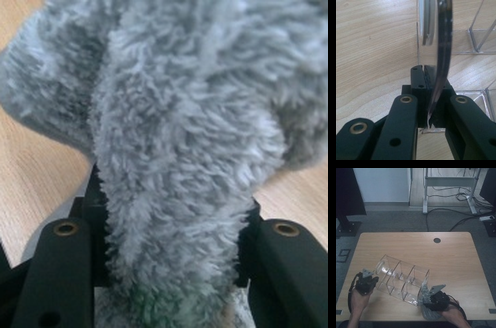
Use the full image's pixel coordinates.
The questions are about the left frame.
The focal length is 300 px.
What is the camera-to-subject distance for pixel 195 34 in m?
0.061

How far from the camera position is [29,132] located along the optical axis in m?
0.149

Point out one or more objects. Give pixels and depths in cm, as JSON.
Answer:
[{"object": "grey cloth", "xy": [184, 137], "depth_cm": 6.5}]

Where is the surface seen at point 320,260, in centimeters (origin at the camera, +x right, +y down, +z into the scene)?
(3.2, 2.0, 6.6)

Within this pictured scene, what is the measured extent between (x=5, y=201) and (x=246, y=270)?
114mm

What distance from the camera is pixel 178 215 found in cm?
6.9

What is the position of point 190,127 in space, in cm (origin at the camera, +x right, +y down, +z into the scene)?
(0.5, -0.8, 6.4)

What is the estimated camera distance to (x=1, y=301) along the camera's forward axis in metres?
0.059

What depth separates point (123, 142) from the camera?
67mm

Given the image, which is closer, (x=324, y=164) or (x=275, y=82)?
(x=275, y=82)

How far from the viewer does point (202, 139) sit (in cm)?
6.5

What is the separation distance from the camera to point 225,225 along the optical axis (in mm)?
73

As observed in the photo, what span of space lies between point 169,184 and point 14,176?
4.19 inches

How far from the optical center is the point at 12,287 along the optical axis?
6.2 cm

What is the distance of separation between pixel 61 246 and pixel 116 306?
26 mm

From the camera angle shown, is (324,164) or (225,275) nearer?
(225,275)

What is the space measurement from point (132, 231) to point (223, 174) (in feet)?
0.083
